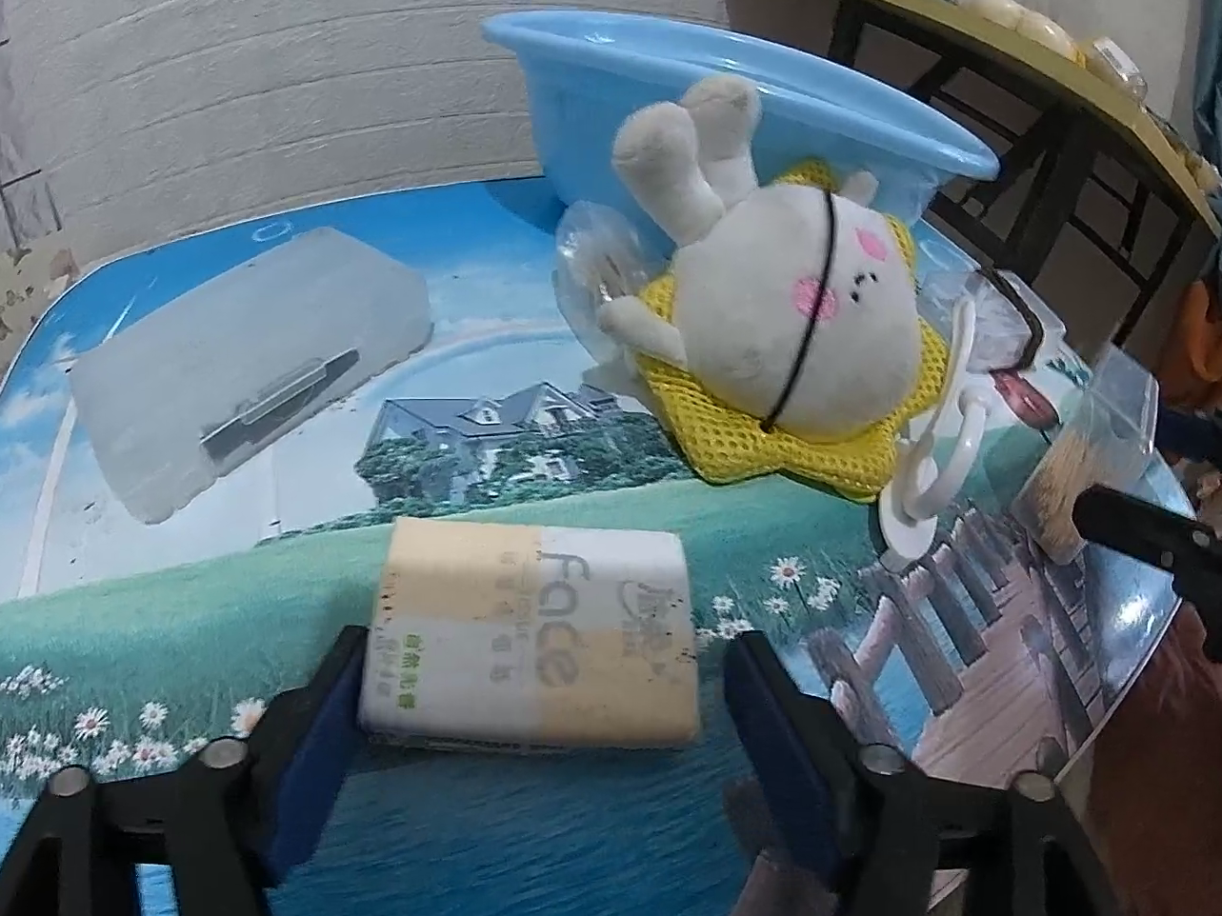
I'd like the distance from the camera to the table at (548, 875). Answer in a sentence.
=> The scene depth at the table at (548, 875) is 96 millimetres.
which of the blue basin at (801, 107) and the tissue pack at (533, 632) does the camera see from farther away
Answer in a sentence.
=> Comparing the tissue pack at (533, 632) and the blue basin at (801, 107), the more distant object is the blue basin.
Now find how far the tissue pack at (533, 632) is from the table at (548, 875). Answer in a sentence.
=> In the real scene, the table at (548, 875) and the tissue pack at (533, 632) are separated by 50 millimetres, point to point.
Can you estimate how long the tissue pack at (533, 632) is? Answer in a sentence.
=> The estimated length of the tissue pack at (533, 632) is 62 millimetres.
